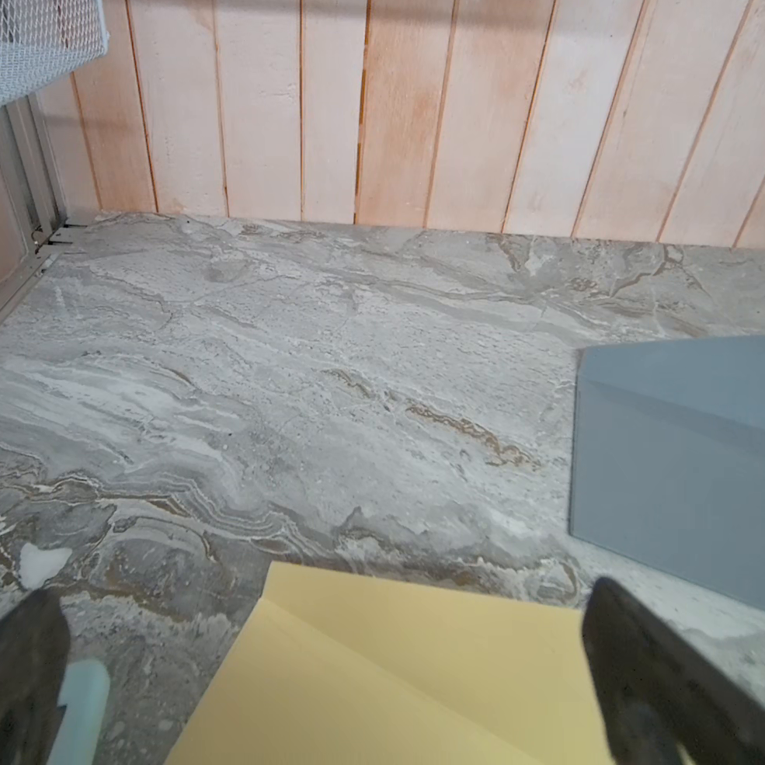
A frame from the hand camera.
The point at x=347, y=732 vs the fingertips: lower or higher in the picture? In the picture, the point at x=347, y=732 appears lower than the fingertips.
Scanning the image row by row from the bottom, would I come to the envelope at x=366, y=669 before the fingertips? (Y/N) Y.
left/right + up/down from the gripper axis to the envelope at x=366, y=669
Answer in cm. To center the envelope at x=366, y=669 on the tool axis, the gripper moves 1.5 centimeters to the right and 10.5 centimeters down.
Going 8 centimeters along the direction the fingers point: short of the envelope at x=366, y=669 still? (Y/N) N
